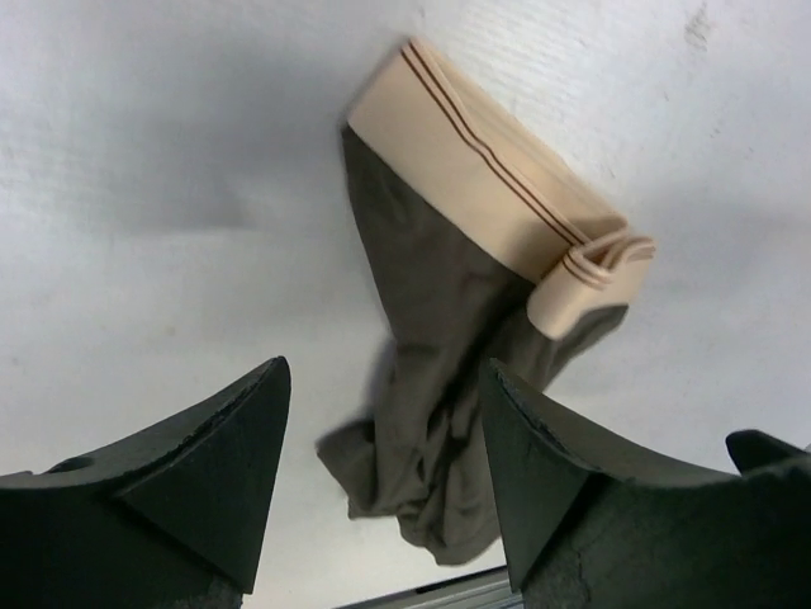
**Question:** Along the approach direction, how far is the cloth near (499, 259) past the fingertips, in m?
**Answer:** That'd be 0.089 m.

**Question:** What direction, left or right, puts the gripper in line with the cloth near (499, 259)?
**Answer:** Right, that's it.

